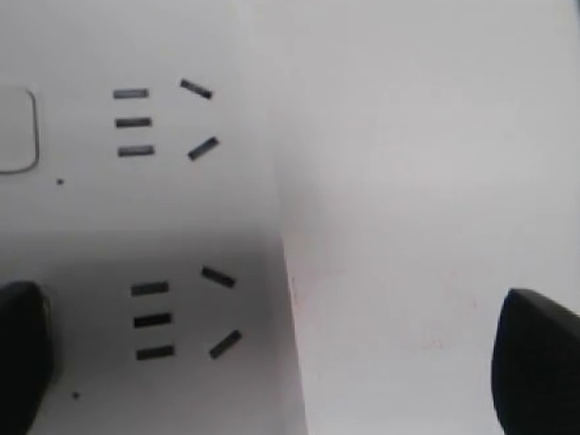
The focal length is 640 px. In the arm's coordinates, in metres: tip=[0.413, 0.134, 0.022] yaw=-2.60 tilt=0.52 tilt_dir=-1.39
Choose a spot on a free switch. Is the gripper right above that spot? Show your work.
Free switch: at (5, 131)
Going straight down, the gripper lands at: (261, 362)
Gap right in the picture ≈ -0.049 m
Gap up in the picture ≈ 0.042 m
Picture right, in the arm's axes = (cos(yaw), sin(yaw)) = (cos(-2.60), sin(-2.60)) = (-0.857, -0.516)
Picture up, in the arm's axes = (-sin(yaw), cos(yaw)) = (0.516, -0.857)
Move = gap right * picture right + gap up * picture up = -0.049 * (-0.857, -0.516) + 0.042 * (0.516, -0.857) = (0.064, -0.011) m
Goal = tip + move = (0.413, 0.134) + (0.064, -0.011) = (0.477, 0.123) m
Length of the move = sqrt(0.064^2 + (-0.011)^2) = 0.065 m
Lined up (within 0.02 m)? 0.065 >= 0.02, so no
